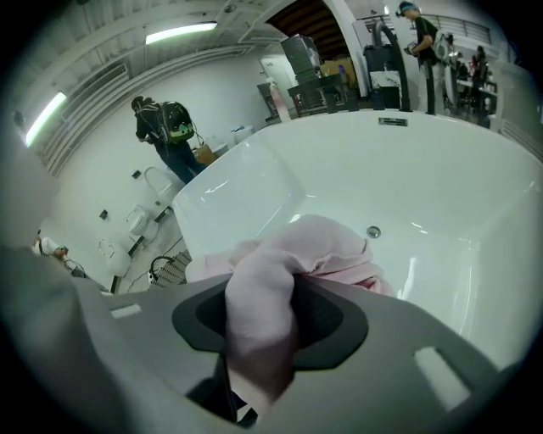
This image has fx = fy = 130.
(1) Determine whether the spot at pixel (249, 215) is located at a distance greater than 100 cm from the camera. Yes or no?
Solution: no
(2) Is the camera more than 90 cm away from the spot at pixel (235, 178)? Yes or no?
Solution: no
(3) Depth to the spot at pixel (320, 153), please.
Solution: roughly 58.9 cm
